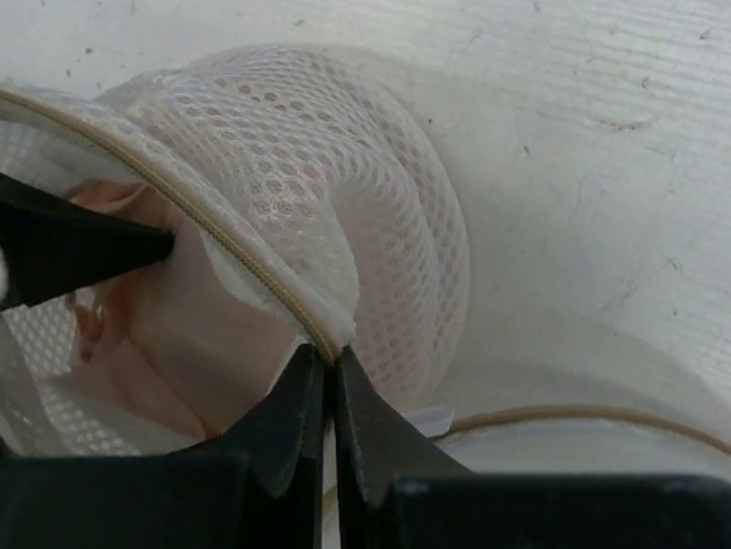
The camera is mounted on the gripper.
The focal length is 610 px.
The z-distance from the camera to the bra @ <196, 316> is 23 cm.
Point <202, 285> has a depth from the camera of 22 cm.
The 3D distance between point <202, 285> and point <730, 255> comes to 18 cm.
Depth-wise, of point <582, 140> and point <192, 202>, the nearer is point <192, 202>.
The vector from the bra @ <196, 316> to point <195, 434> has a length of 4 cm.
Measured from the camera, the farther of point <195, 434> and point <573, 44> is point <195, 434>.
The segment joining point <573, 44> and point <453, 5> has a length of 4 cm.
